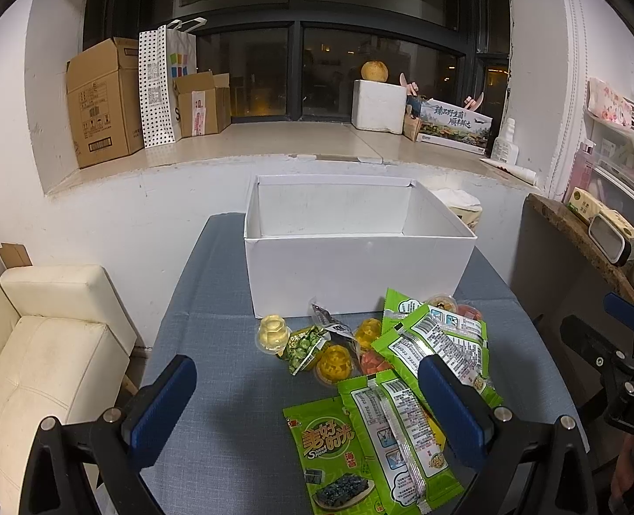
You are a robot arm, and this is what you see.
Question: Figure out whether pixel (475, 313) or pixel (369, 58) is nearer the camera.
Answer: pixel (475, 313)

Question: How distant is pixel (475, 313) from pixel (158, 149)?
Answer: 820mm

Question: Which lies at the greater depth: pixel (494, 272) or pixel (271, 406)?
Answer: pixel (494, 272)

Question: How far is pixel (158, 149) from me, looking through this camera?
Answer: 625mm

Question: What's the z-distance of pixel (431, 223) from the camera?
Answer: 414mm

